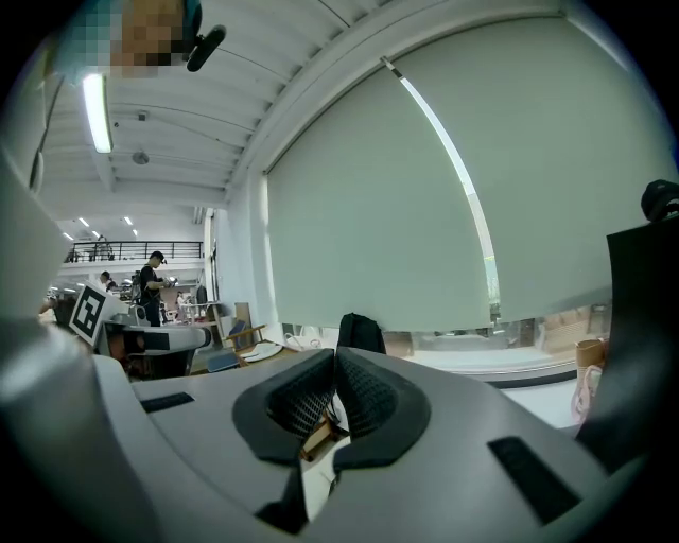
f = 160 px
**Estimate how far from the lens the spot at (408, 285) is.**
Approximately 76.4cm.

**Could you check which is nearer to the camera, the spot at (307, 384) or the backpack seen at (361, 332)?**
The spot at (307, 384).

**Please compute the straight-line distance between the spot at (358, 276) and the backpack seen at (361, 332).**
Approximately 32.5cm.

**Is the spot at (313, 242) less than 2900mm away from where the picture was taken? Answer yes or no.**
Yes.

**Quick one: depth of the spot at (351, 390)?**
Approximately 8.3cm.

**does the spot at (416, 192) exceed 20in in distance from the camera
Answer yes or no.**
Yes.

